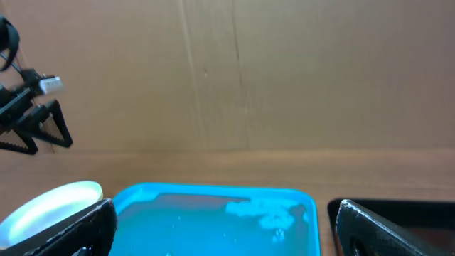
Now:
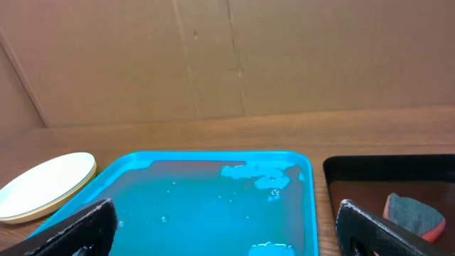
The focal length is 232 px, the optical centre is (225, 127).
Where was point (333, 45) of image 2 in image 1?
[335, 86]
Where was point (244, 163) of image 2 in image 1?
[249, 200]
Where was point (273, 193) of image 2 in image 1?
[277, 232]
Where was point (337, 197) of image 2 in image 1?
hidden
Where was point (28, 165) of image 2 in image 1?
[34, 191]
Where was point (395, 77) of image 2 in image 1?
[396, 119]
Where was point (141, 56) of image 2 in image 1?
[152, 90]
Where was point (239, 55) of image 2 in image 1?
[245, 92]
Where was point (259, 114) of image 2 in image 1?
[263, 149]
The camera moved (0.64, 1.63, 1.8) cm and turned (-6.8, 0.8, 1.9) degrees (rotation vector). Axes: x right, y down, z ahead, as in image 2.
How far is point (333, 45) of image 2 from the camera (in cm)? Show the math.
Same point in image 1: (335, 86)
Lens distortion: small
With the camera's turn undone = (335, 86) rotated by (6.8, -0.8, -1.9) degrees = (332, 54)
Disparity in y = 54 − 45 = 9 px, too small to triangulate
Depth by eye ≈ 52.1 cm
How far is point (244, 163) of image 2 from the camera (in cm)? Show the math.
Same point in image 1: (249, 200)
Lens distortion: small
With the camera's turn undone = (249, 200) rotated by (6.8, -0.8, -1.9) degrees = (247, 170)
Disparity in y = 170 − 163 = 7 px, too small to triangulate
Depth by eye ≈ 44.0 cm
